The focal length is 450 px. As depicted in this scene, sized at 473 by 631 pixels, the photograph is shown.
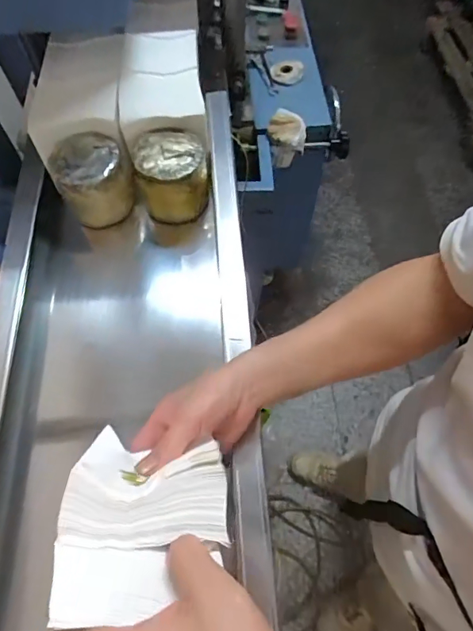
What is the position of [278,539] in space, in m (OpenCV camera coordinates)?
(0.117, 0.629, 1.329)

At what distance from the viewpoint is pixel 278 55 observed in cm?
102.5

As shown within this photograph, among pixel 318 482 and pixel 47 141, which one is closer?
pixel 47 141

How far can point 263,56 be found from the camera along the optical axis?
3.341 ft

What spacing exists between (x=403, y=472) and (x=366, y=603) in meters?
0.956

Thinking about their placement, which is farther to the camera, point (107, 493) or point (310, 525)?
point (310, 525)

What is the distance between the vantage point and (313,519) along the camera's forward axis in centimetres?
134.4

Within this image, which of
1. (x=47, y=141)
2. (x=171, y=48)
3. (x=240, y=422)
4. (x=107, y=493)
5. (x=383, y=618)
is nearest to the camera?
(x=107, y=493)

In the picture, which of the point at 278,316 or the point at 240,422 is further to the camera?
the point at 278,316

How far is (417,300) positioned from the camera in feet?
1.472

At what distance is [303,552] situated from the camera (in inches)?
51.84

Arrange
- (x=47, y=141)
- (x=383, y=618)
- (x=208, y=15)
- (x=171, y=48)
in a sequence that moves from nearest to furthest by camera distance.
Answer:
1. (x=47, y=141)
2. (x=171, y=48)
3. (x=208, y=15)
4. (x=383, y=618)

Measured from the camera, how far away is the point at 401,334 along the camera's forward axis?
44.8 centimetres

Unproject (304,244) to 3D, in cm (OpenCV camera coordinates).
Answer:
(26.0, -27.5, 170.6)

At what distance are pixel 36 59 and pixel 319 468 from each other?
1.252m

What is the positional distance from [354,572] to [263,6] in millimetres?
1542

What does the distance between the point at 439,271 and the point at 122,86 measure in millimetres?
495

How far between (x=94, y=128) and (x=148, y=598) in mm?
544

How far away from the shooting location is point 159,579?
311mm

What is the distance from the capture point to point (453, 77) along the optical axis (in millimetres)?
2099

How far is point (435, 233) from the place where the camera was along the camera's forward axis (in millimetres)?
1931

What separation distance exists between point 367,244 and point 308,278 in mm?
283

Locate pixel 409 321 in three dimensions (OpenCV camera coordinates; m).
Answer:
(0.170, 0.005, 0.449)
